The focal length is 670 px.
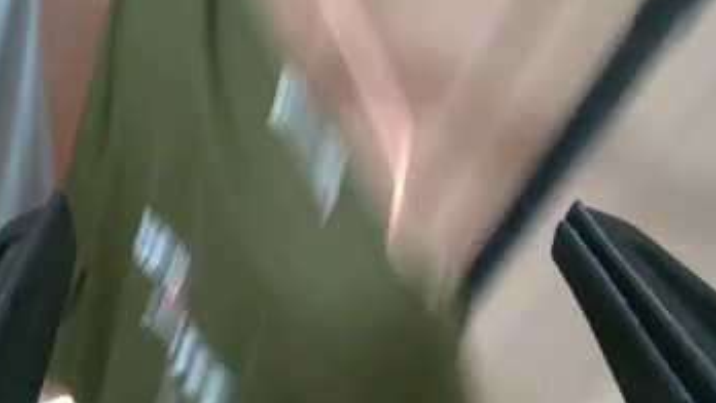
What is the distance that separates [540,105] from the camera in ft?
2.007

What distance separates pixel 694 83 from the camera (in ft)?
2.011

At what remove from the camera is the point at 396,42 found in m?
0.566

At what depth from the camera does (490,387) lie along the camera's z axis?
0.886 metres

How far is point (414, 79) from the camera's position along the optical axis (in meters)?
0.592

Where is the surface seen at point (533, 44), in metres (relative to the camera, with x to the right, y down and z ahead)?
(0.137, -0.124, 0.566)

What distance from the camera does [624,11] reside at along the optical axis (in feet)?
1.837

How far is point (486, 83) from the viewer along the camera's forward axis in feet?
1.941

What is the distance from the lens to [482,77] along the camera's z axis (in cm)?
58.8

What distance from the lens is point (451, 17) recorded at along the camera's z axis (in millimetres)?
549
